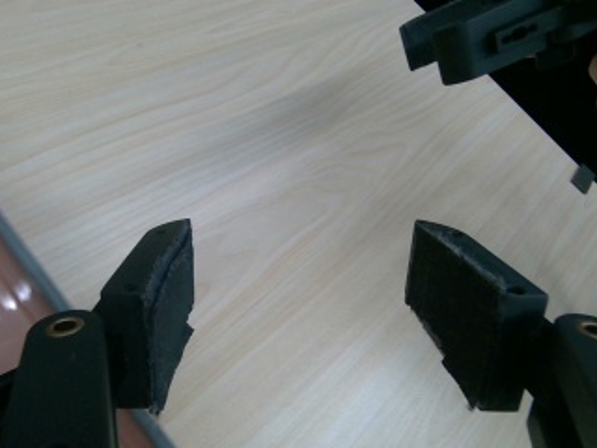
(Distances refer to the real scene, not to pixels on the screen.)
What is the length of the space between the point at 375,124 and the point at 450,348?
328 mm

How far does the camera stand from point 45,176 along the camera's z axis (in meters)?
0.24

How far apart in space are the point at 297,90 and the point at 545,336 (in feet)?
1.08

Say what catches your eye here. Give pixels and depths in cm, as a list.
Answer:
- bare wooden counter (263, 140): 32.5 cm

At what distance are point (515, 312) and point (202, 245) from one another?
217 mm

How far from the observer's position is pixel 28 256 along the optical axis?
139 millimetres

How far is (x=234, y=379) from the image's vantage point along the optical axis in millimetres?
235

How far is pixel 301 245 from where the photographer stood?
296mm

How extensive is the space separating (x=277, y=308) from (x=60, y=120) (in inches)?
7.62

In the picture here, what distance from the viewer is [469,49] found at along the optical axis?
6.71 inches

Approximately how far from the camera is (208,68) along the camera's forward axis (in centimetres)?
33.6

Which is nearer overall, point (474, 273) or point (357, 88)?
point (474, 273)

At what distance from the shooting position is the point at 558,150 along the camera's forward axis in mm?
498

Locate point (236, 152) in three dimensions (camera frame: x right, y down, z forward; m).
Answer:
(-0.049, -0.055, 0.309)

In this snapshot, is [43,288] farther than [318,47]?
No

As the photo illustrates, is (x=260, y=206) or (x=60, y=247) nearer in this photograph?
(x=60, y=247)

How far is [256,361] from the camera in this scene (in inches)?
9.65

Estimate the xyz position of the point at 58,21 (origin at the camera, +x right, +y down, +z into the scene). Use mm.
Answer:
(-185, -156, 296)
